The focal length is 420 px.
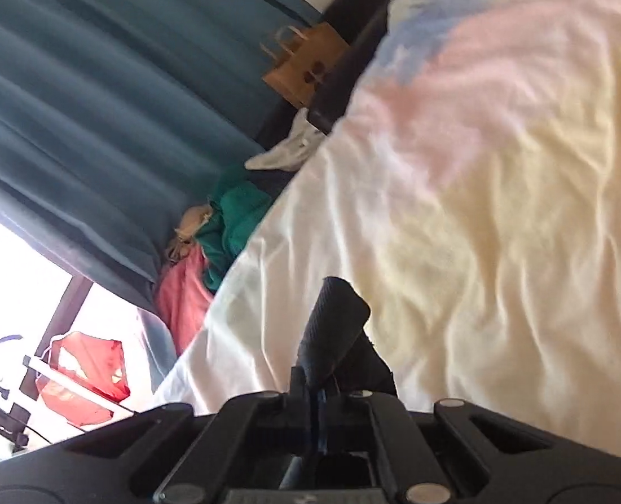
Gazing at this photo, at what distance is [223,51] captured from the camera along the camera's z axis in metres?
1.557

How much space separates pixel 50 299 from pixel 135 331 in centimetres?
60.0

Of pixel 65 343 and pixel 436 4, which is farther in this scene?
pixel 65 343

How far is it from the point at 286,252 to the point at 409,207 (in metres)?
0.190

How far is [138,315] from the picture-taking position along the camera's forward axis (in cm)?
129.1

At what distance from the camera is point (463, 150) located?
349 millimetres

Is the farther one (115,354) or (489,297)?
(115,354)

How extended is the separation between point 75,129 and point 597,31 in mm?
1583

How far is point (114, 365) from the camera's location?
120.1 cm

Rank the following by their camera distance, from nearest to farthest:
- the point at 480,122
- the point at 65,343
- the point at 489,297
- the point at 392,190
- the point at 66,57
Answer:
the point at 489,297, the point at 480,122, the point at 392,190, the point at 65,343, the point at 66,57

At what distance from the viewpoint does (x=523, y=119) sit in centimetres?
30.5

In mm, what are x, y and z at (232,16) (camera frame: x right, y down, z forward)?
(-324, -998, 1562)

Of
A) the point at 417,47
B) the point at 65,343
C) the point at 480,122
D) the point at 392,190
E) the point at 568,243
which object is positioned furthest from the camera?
the point at 65,343

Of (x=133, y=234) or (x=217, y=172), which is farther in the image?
(x=217, y=172)

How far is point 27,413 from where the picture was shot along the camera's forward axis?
1428mm

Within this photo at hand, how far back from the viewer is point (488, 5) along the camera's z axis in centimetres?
45.4

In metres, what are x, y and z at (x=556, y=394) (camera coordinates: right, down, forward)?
(0.121, 0.068, 0.172)

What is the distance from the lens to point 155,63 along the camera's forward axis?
4.803 feet

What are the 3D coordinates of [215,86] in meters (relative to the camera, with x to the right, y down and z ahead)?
(-0.373, -0.660, 1.556)

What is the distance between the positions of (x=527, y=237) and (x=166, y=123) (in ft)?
4.946

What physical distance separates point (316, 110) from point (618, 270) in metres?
0.902

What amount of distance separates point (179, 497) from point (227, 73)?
1.724 meters

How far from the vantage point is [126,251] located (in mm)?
1337
